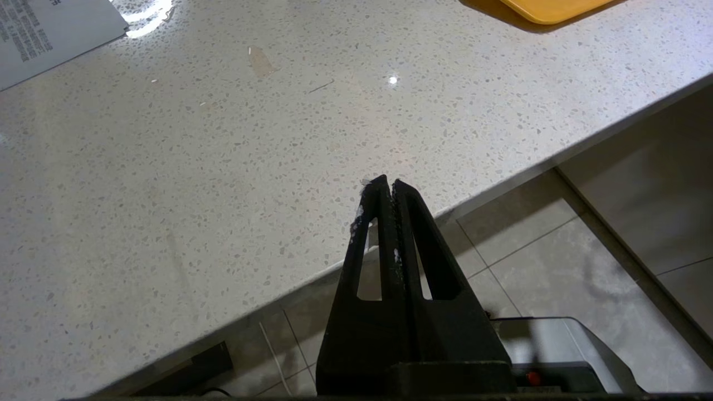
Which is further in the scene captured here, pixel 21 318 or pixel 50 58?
pixel 50 58

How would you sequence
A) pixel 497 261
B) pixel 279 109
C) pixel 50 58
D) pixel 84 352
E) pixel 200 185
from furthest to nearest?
pixel 497 261
pixel 50 58
pixel 279 109
pixel 200 185
pixel 84 352

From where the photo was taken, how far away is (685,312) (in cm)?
94.5

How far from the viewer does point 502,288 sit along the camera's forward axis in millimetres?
1074

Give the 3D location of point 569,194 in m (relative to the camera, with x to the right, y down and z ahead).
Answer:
(0.702, -0.024, 1.194)

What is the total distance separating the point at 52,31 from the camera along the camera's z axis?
0.352 metres

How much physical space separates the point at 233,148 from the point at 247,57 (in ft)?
0.326

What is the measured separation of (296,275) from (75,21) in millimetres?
346

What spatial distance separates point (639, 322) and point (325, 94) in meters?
1.179

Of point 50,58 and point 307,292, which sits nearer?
point 307,292

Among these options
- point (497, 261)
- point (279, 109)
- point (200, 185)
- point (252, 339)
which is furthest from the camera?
point (497, 261)

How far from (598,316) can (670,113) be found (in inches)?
22.99

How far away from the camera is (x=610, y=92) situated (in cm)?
31.2

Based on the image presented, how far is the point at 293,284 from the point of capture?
245 mm

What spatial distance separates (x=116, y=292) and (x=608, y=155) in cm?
109.9

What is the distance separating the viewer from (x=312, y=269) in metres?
0.249

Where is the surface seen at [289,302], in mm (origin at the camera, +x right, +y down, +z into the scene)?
(-47, 71, 256)

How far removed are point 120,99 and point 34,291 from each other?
6.54 inches

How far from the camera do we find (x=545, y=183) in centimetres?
121.6

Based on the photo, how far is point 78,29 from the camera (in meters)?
0.353

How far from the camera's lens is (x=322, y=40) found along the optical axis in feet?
1.125

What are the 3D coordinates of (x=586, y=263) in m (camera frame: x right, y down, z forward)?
(0.703, 0.189, 1.100)

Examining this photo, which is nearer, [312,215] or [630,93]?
[312,215]
